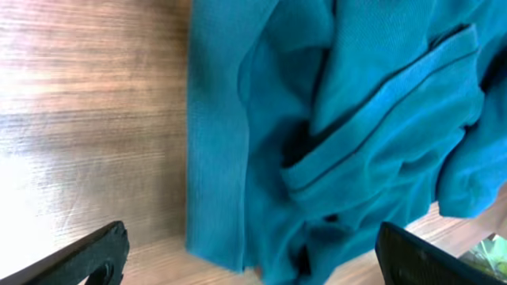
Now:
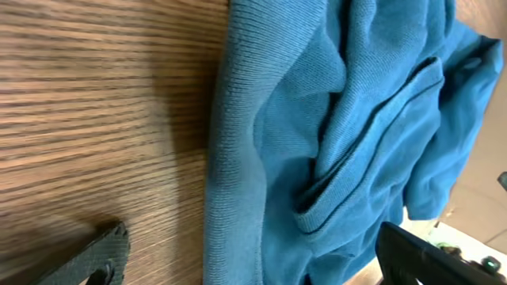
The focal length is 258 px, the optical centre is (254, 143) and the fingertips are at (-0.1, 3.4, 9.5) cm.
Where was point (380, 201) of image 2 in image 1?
[384, 176]
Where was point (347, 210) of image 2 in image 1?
[340, 175]
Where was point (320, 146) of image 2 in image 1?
[313, 106]
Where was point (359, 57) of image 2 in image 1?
[346, 7]
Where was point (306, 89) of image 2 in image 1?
[291, 42]
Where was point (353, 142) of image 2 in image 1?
[354, 108]
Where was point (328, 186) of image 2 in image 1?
[317, 146]
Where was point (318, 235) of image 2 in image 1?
[305, 194]
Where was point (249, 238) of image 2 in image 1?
[231, 184]
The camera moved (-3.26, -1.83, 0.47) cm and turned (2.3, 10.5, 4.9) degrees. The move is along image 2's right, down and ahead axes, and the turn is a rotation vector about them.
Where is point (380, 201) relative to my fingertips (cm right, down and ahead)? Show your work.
In image 1: (384, 176)
Lens distortion: small
With the camera's turn undone = (384, 176) rotated by (-2.3, -10.5, -4.9) degrees = (332, 175)
Disparity in x = 332 - 380 = -48 px
Pixels from centre = 332 - 254 = 78 px
Depth = (focal length * move right - pixels from centre * move ahead) / disparity = (258 * (-3.26) - 78 * 0.47) / (-48) = (-841.08 - 36.66) / (-48) = -877.74 / (-48) = 18.3 cm
Right of the camera = (x - centre x) * depth / focal length = (380 - 254) * 18.3 / 258 = 8.9 cm
Down from the camera = (y - centre y) * depth / focal length = (201 - 143) * 18.3 / 258 = 4.1 cm
Offset = (right, down, depth) - fingertips = (8.9, 4.1, 18.3) - (-0.1, 3.4, 9.5) = (9.0, 0.7, 8.8) cm
Between the fingers? no
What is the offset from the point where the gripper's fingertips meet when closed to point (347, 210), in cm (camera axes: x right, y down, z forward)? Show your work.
In image 1: (340, 175)
Lens distortion: small
With the camera's turn undone = (340, 175) rotated by (-2.3, -10.5, -4.9) degrees = (293, 179)
Disparity in x = 293 - 347 = -54 px
Pixels from centre = 293 - 254 = 39 px
Depth = (focal length * move right - pixels from centre * move ahead) / disparity = (258 * (-3.26) - 39 * 0.47) / (-54) = (-841.08 - 18.33) / (-54) = -859.41 / (-54) = 15.9 cm
Right of the camera = (x - centre x) * depth / focal length = (347 - 254) * 15.9 / 258 = 5.7 cm
Down from the camera = (y - centre y) * depth / focal length = (210 - 143) * 15.9 / 258 = 4.1 cm
Offset = (right, down, depth) - fingertips = (5.7, 4.1, 15.9) - (-0.1, 3.4, 9.5) = (5.8, 0.7, 6.4) cm
Between the fingers? no
